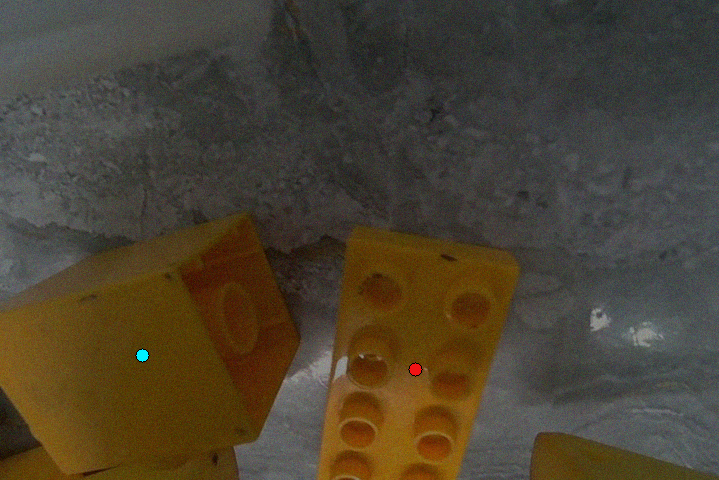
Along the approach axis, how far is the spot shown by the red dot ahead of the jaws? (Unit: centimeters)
0.7 centimetres.
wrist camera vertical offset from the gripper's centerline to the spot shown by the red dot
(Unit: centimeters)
1.7 centimetres up.
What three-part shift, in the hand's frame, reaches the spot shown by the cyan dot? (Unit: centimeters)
3.7 centimetres left, then 3.2 centimetres up, then 1.0 centimetres back.
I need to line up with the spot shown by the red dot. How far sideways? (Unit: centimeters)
0.6 centimetres right.
